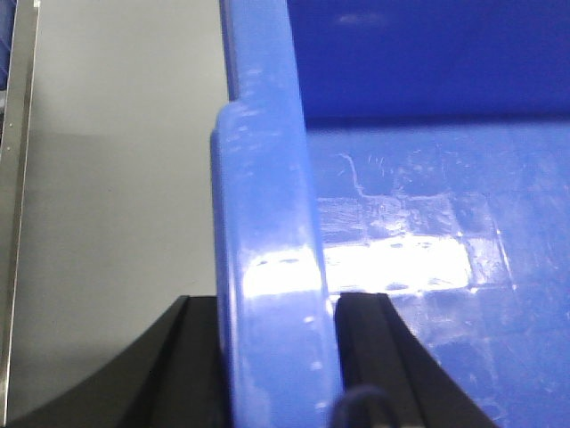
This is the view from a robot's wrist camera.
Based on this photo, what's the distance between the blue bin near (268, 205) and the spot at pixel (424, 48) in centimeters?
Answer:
19.6
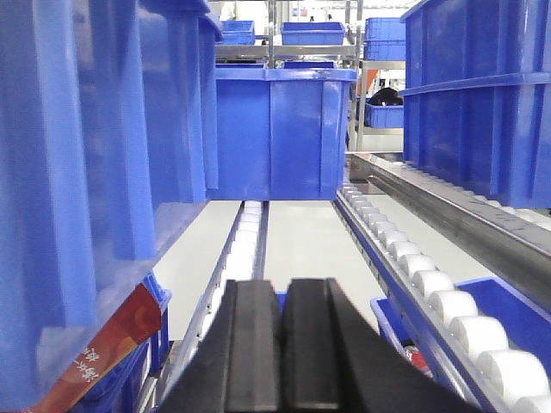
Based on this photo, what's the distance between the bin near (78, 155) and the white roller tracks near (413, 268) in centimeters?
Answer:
30.7
